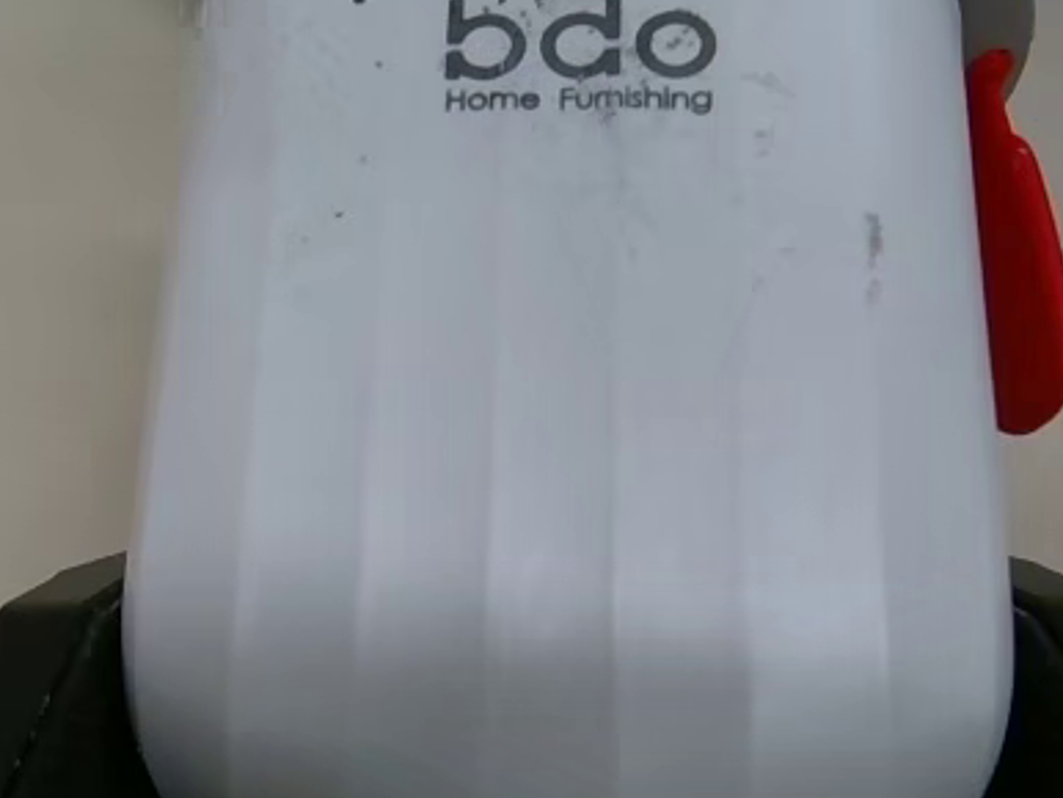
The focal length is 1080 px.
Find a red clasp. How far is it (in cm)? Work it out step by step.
Position in the image: (1020, 268)
Endpoints: (1008, 57), (1043, 424)
Span in the image = sqrt((1043 - 1008)^2 + (424 - 57)^2) = 369 px
Actual span ≈ 3.0 cm
Distance from the camera = focal length * actual span / span in the image = 1080 * 3.0 / 369 = 8.8 cm
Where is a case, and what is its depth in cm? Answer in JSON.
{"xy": [585, 482], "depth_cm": 6.7}
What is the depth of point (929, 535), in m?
0.066
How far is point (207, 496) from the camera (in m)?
0.070
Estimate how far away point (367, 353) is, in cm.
7.1
